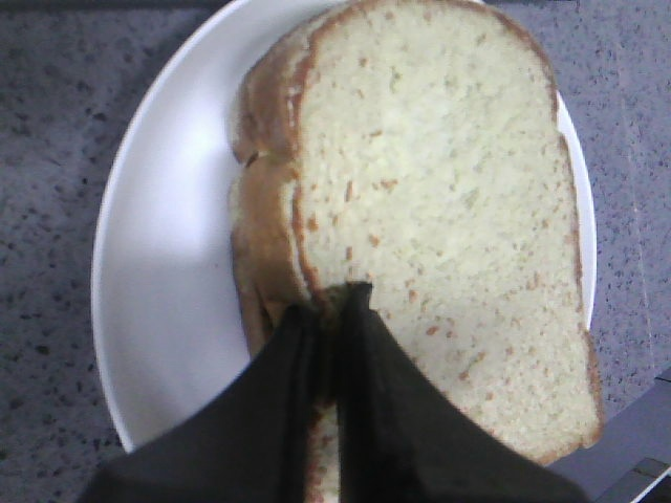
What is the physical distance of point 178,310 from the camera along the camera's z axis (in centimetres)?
13.7

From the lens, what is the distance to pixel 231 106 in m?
0.136

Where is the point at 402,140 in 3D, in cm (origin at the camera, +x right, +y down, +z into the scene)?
(1.7, -2.2, 13.1)

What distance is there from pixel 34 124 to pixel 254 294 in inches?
2.63

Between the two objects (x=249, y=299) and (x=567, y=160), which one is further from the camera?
(x=567, y=160)

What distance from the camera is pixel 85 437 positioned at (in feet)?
0.427

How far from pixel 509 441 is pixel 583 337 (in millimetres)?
44

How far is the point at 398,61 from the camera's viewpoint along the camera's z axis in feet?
0.428

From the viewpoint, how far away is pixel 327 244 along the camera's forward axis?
4.85 inches

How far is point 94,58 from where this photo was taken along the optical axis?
13.0 centimetres

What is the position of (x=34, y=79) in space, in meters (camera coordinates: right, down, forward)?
(-0.072, -0.036, 0.123)

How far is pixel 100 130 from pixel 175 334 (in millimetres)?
56

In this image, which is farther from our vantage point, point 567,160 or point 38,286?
point 567,160

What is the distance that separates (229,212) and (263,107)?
32mm

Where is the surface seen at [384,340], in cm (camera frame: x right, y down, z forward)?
(0.9, 2.2, 10.2)

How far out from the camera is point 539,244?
0.160 meters

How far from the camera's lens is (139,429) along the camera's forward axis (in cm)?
12.1

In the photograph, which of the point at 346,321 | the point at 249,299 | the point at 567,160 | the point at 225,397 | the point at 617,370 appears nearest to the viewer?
the point at 225,397

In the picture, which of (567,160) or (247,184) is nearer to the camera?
(247,184)

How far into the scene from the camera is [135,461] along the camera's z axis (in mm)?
58

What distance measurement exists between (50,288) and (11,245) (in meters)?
0.013

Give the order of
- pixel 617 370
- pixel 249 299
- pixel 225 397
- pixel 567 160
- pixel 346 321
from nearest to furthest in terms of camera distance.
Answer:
pixel 225 397 → pixel 346 321 → pixel 249 299 → pixel 567 160 → pixel 617 370
